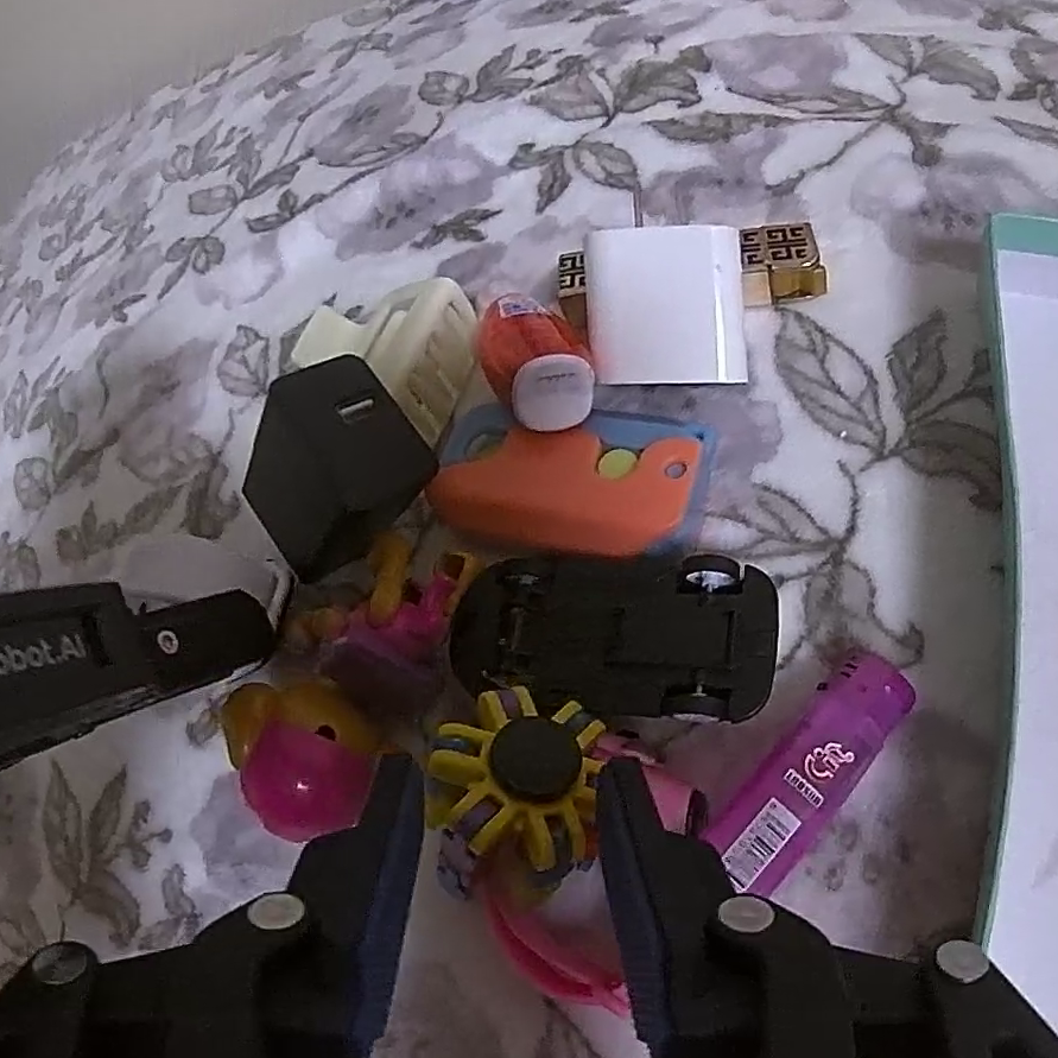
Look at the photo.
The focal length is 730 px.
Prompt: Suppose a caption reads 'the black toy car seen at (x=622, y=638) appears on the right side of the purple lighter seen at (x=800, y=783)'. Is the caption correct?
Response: no

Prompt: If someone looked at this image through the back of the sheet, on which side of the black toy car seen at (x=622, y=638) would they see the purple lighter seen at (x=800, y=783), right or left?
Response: left

